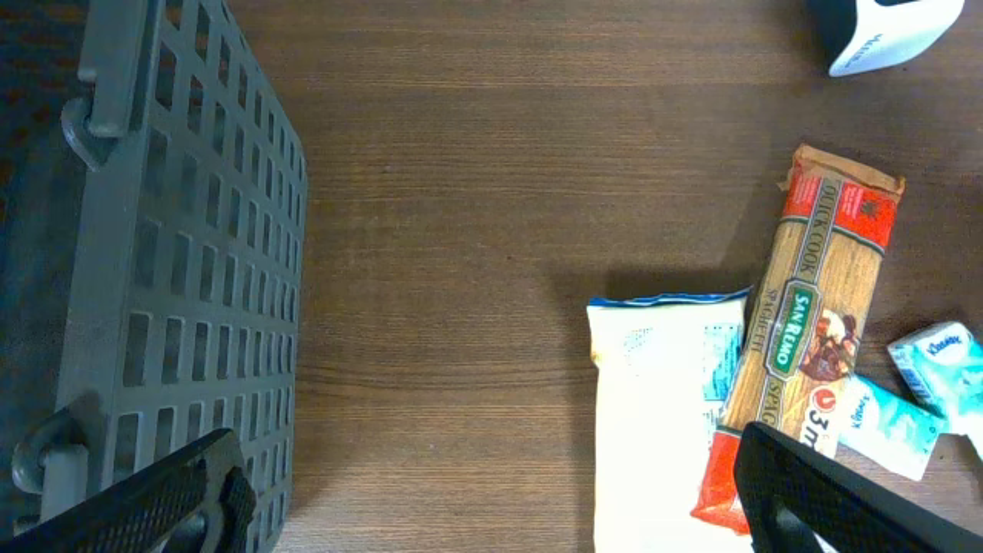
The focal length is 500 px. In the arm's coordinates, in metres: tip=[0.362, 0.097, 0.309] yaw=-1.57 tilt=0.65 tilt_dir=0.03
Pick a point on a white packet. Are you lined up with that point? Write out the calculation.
White packet: pixel (667, 337)
Going straight down, the gripper lands at: (500, 394)
Gap right in the picture ≈ 0.129 m
Gap up in the picture ≈ 0.046 m
Picture right, in the arm's axes = (cos(yaw), sin(yaw)) = (cos(-1.57), sin(-1.57)) = (0.001, -1.000)
Picture up, in the arm's axes = (-sin(yaw), cos(yaw)) = (1.000, 0.001)
Move = gap right × picture right + gap up × picture up = 0.129 × (0.001, -1.000) + 0.046 × (1.000, 0.001) = (0.046, -0.129) m
New position = tip + move = (0.362, 0.097) + (0.046, -0.129) = (0.408, -0.032) m
Distance to move = √(0.046² + (-0.129)²) = 0.137 m
Lined up (within 0.02 m)? 0.137 ≥ 0.02, so no
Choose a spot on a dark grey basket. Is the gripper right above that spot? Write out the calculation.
Dark grey basket: pixel (94, 175)
Going straight down, the gripper lands at: (500, 394)
Gap right in the picture ≈ -0.142 m
Gap up in the picture ≈ 0.082 m
Picture right, in the arm's axes = (cos(yaw), sin(yaw)) = (cos(-1.57), sin(-1.57)) = (0.001, -1.000)
Picture up, in the arm's axes = (-sin(yaw), cos(yaw)) = (1.000, 0.001)
Move = gap right × picture right + gap up × picture up = -0.142 × (0.001, -1.000) + 0.082 × (1.000, 0.001) = (0.082, 0.142) m
New position = tip + move = (0.362, 0.097) + (0.082, 0.142) = (0.444, 0.239) m
Distance to move = √(0.082² + 0.142²) = 0.164 m
Lined up (within 0.02 m)? 0.164 ≥ 0.02, so no
